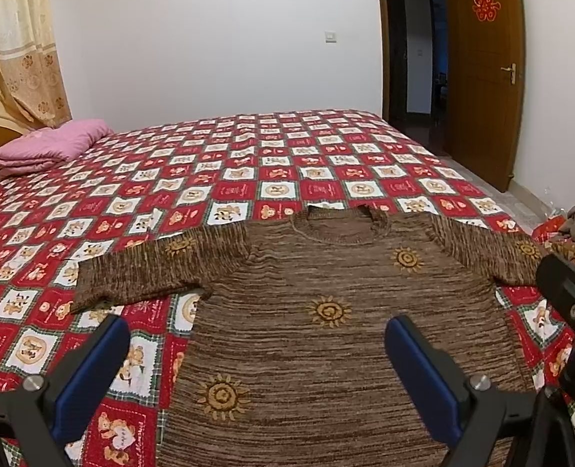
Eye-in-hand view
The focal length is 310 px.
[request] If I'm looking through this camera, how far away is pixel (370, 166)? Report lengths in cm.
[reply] Around 79.7 cm.
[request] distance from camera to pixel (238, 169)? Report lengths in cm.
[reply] Around 78.9 cm.
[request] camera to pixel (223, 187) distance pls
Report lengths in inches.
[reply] Around 27.5 in.
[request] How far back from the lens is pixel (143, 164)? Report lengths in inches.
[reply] Around 36.2 in.
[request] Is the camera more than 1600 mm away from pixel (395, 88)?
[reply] Yes.
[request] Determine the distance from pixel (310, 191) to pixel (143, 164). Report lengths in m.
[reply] Around 0.597 m.
